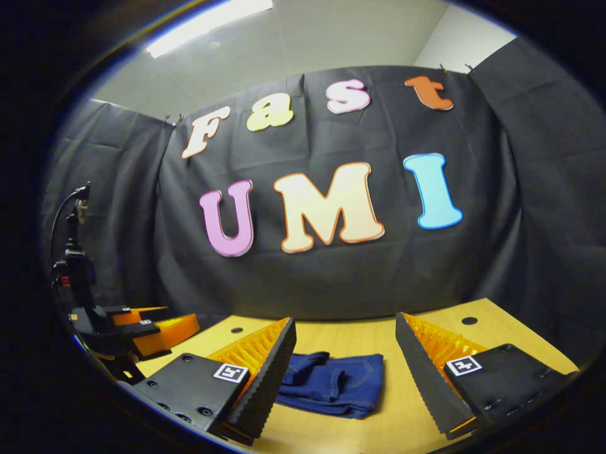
Q1. Tell me which of the surface at 223,135 and the surface at 418,218 sits nearer to the lens. Format: JSON
A1. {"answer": "surface at 418,218"}

Q2. For the log: distance between the surface at 495,235 and the surface at 308,331? (Unit: m) Format: JSON
A2. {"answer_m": 0.811}

Q3. Tell me the distance from the viewpoint to the surface at 495,235. (Unit: m) Format: JSON
A3. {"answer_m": 0.484}

Q4. Does the surface at 308,331 fall at a range of less than 0.87 meters from the camera? Format: JSON
A4. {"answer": true}

Q5. Give me the range from the camera to the surface at 340,178. (Unit: m) Format: JSON
A5. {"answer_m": 0.693}

Q6. From this vantage point, how far off is the surface at 224,343? (Unit: m) Format: JSON
A6. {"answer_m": 0.591}

Q7. What's the depth to the surface at 300,216? (Unit: m) Format: JSON
A7. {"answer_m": 0.724}

